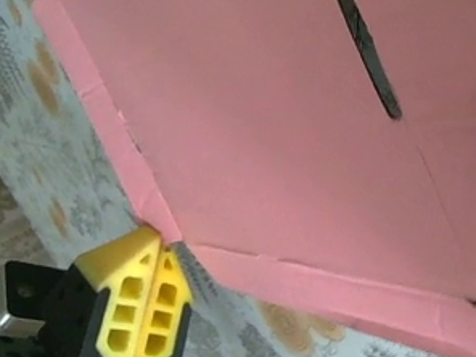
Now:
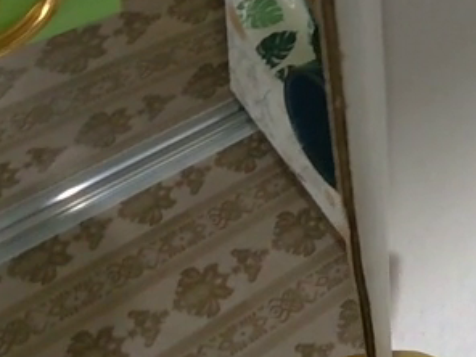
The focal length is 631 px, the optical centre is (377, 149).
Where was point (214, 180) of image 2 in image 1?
out of view
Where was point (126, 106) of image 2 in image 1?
out of view
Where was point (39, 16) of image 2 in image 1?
out of view
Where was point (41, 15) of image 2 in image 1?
out of view
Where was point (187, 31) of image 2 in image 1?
out of view
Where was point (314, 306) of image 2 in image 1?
out of view
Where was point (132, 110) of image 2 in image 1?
out of view
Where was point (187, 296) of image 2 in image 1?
out of view
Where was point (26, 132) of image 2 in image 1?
out of view
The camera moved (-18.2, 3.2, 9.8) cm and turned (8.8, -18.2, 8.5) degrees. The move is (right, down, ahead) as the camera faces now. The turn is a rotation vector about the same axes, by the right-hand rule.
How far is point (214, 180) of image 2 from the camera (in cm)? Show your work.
Match in image 1: out of view, so can't triangulate
Depth by eye ≈ 82.3 cm
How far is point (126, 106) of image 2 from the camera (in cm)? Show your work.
Match in image 1: out of view, so can't triangulate
Depth by eye ≈ 72.5 cm
